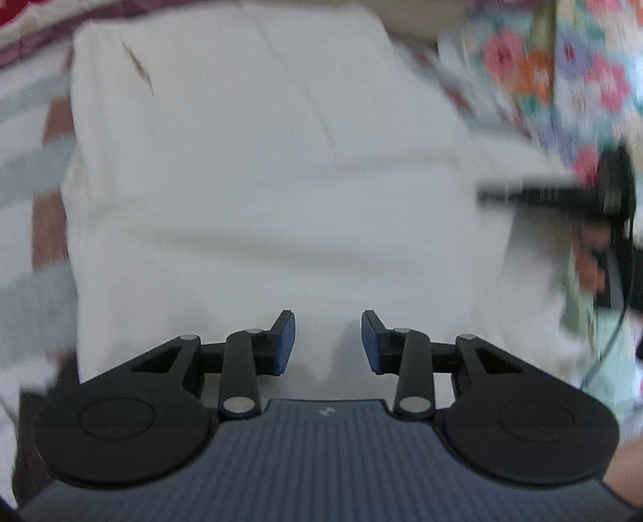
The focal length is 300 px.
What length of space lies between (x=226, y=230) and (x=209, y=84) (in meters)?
0.17

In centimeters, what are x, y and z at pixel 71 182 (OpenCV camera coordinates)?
(-21.5, -5.8, 18.2)

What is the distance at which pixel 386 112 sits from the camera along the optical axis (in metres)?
0.33

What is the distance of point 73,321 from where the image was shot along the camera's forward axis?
143 mm

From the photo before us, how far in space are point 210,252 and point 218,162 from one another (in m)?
0.08

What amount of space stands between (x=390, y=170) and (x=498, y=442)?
10.63 inches

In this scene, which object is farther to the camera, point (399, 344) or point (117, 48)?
point (117, 48)

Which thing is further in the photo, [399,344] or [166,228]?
[166,228]

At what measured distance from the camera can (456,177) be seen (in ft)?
1.06

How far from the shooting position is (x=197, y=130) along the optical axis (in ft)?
0.75

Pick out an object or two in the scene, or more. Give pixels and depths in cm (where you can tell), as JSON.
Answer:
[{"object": "pocket slit", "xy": [139, 72], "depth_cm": 23.5}, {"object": "floral cloth", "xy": [562, 68]}, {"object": "cream fleece garment", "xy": [261, 181], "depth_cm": 23.1}]

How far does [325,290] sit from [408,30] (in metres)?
0.65

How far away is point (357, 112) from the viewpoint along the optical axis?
30.9cm

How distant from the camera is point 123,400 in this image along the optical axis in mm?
54

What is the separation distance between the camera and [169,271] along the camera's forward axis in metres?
0.18

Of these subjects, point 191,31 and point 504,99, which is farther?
point 504,99

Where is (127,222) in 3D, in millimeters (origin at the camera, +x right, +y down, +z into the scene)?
(-141, -21, 181)

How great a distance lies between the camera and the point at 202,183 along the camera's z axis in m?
0.21
